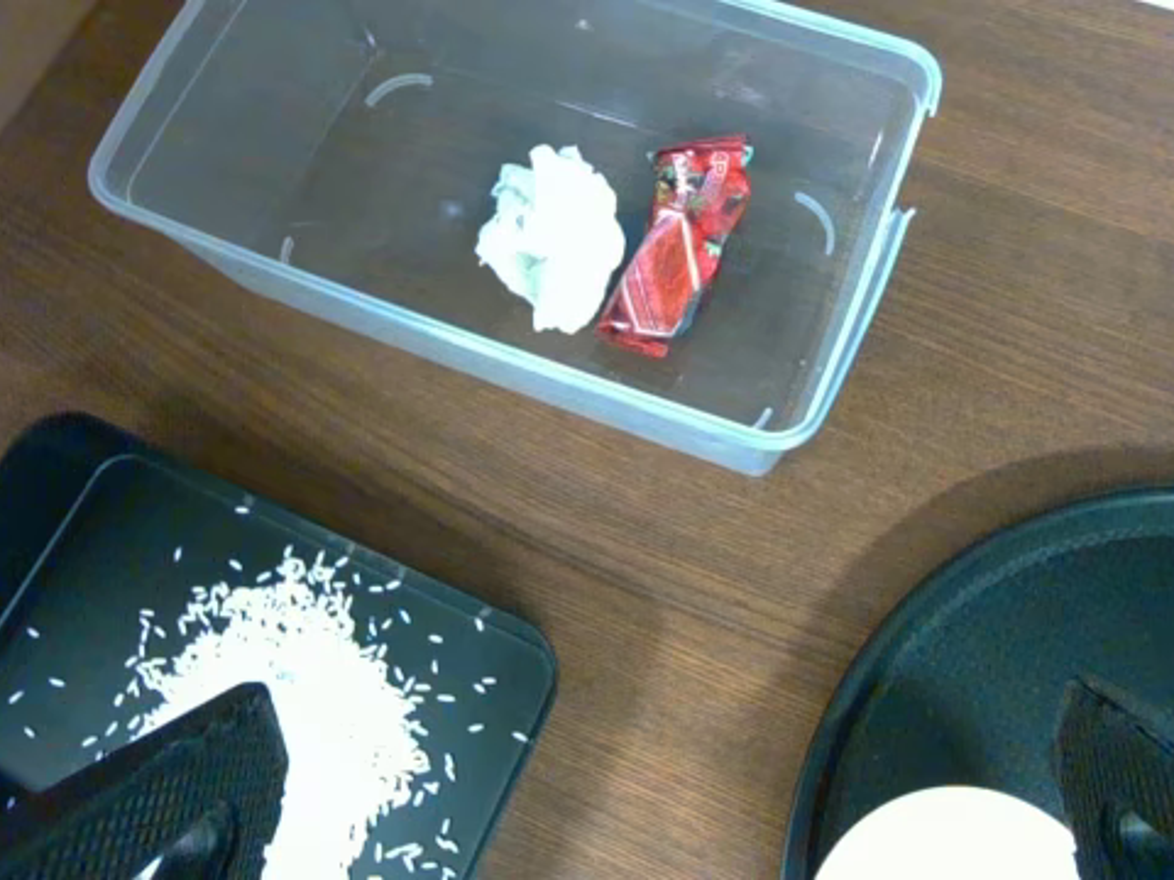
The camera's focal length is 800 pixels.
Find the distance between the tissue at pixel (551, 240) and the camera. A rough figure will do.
37cm
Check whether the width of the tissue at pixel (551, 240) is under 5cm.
no
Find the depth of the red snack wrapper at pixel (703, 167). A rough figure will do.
40cm
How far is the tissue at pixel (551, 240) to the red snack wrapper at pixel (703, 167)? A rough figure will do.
9cm
